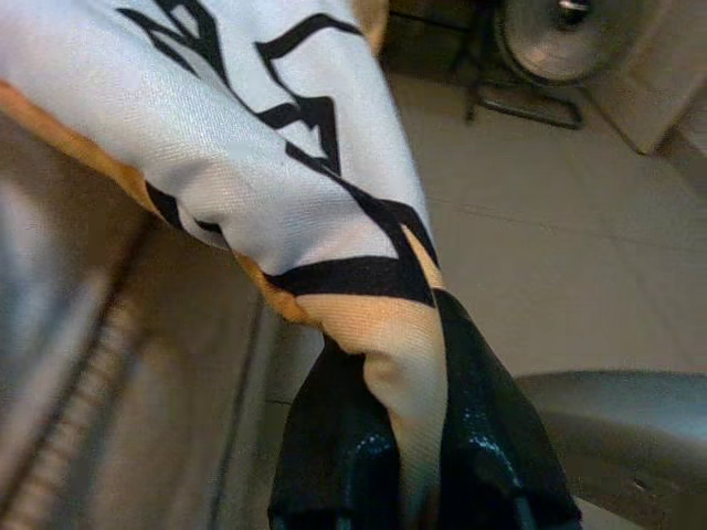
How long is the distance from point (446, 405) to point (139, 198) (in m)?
0.056

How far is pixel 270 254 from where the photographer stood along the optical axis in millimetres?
63

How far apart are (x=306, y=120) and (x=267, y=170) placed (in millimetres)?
66

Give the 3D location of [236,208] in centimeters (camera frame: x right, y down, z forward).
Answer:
(-1.7, -0.8, 6.3)

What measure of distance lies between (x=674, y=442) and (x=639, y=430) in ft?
0.053

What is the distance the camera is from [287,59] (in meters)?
0.136

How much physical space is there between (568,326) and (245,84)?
84.0 cm

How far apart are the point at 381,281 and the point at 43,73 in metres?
0.059

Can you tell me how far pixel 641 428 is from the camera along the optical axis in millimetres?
248

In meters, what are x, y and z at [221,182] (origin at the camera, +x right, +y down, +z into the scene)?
(-0.019, -0.012, 0.064)

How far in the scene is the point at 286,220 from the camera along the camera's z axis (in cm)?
6.3

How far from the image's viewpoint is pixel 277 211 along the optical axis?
0.063 meters

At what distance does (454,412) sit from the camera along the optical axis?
0.060 m

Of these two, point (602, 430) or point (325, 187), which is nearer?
point (325, 187)

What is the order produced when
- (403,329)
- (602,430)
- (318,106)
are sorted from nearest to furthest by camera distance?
(403,329) < (318,106) < (602,430)

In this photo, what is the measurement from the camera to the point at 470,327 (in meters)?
0.072

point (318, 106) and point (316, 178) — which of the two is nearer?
point (316, 178)

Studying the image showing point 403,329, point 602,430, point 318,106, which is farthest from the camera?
point 602,430

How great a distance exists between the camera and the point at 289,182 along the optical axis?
64mm

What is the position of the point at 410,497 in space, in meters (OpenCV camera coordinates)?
(0.007, 0.031, 0.061)

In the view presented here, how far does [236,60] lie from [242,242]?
0.083 metres

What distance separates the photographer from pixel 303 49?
139mm

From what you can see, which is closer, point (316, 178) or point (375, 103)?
point (316, 178)
